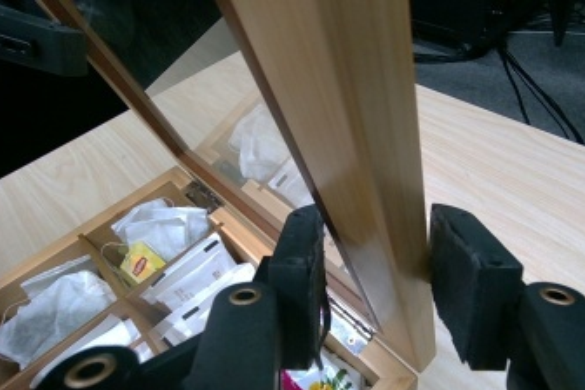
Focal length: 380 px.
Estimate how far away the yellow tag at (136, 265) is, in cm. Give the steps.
Actual size ~ 2.3 cm
Endpoints: (127, 275), (151, 251)
Size in the image = sqrt((151 - 127)**2 + (275 - 251)**2) = 34 px
Distance = focal length * actual size / size in the image = 380 * 2.3 / 34 = 25.7 cm
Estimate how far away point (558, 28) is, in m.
1.435
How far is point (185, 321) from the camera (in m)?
0.211
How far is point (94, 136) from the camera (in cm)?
46.3
